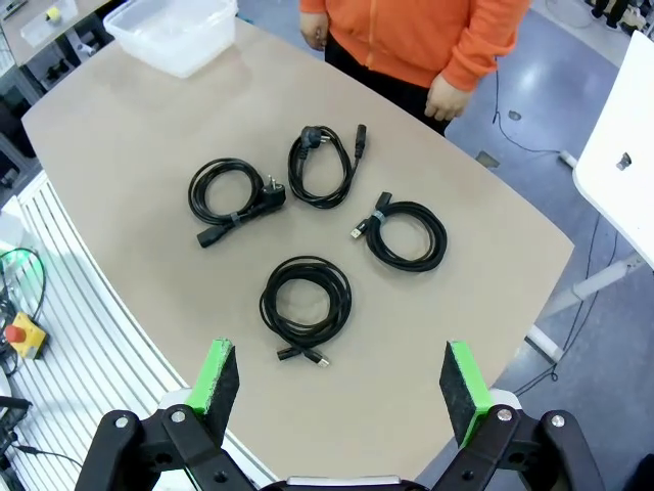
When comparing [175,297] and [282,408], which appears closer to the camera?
[282,408]

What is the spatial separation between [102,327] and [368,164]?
24.41 inches

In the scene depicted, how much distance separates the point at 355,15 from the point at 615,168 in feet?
2.230

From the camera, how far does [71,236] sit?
2.410 feet

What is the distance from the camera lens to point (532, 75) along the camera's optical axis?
78.33 inches

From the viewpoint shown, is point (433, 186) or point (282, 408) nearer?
point (282, 408)

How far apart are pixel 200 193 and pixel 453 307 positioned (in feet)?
1.449

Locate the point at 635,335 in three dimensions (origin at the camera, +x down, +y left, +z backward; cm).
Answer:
(40.4, -153.4, -134.9)

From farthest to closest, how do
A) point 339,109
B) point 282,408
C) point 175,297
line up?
point 339,109 → point 175,297 → point 282,408

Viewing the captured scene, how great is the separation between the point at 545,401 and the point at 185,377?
1437 mm

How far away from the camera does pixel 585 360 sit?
132.7 cm

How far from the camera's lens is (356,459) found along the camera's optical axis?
44.7 cm

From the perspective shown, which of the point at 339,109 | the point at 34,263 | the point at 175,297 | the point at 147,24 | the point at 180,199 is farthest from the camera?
the point at 147,24

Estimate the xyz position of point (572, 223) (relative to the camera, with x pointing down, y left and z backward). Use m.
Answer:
(-0.155, -1.243, -1.584)

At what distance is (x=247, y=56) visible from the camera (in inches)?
28.81

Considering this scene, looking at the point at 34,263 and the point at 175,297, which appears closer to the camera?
the point at 175,297

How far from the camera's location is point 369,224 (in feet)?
1.838

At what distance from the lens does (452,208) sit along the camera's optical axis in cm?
58.6

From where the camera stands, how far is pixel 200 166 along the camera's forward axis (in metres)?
0.620

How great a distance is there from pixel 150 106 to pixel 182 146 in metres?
0.158

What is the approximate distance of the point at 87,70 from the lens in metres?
0.753

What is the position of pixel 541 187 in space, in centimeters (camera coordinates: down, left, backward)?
(-34.1, -109.8, -166.3)

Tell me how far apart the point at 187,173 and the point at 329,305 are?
34.3 cm
